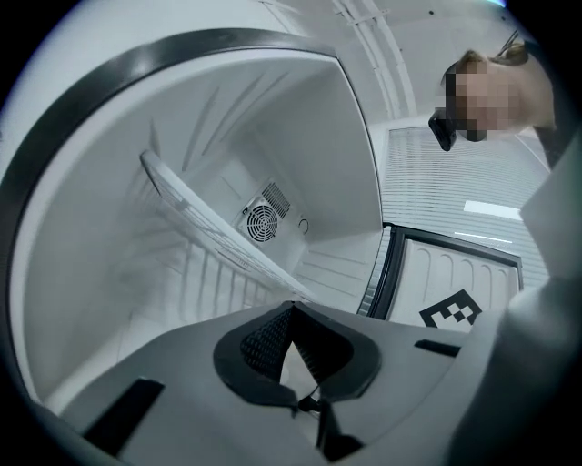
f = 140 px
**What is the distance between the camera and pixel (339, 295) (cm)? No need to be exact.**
29 cm

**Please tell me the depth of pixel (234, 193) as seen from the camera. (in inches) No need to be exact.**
10 in

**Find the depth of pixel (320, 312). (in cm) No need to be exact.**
9 cm

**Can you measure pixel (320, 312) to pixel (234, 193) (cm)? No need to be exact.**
25 cm

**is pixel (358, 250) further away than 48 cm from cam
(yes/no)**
no

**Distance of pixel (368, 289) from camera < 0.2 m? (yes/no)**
no

